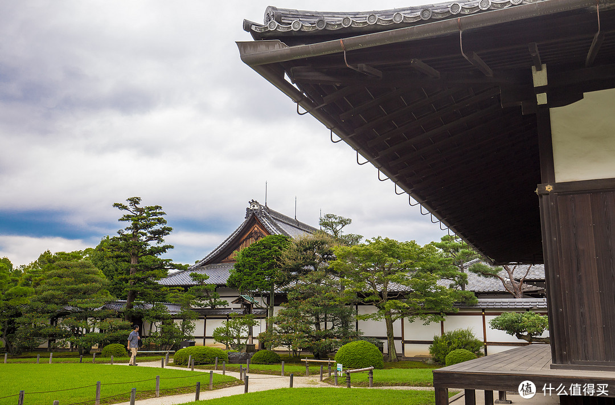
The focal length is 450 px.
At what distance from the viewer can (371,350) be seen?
1566 centimetres

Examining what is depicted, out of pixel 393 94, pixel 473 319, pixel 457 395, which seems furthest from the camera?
pixel 473 319

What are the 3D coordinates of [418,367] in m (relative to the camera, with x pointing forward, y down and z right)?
(17.16, 6.26, 4.23)

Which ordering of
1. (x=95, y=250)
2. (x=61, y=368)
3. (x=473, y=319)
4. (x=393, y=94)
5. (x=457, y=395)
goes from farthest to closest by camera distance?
(x=95, y=250) → (x=473, y=319) → (x=61, y=368) → (x=457, y=395) → (x=393, y=94)

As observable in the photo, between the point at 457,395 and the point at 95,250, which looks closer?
the point at 457,395

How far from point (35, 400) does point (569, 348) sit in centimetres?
1036

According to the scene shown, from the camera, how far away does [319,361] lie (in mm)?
16297

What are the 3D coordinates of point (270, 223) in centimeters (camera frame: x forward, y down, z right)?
(2948, 134, -244)

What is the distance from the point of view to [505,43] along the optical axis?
3334 mm

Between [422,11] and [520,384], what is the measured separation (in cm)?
280

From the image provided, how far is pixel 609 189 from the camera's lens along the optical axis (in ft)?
11.6

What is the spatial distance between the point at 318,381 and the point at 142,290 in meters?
12.7

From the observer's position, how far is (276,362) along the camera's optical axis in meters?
19.0

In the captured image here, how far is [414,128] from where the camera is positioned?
4633mm

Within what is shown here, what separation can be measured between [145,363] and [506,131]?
1849cm

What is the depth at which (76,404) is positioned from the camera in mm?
8500

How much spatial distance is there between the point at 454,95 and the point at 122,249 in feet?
74.8

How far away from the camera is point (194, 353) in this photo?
58.5 ft

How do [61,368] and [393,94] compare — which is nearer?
[393,94]

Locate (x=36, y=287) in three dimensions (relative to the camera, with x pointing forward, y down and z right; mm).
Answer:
(22125, 4190, -13284)

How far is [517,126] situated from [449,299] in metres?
14.5

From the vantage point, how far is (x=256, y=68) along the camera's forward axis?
11.4 ft
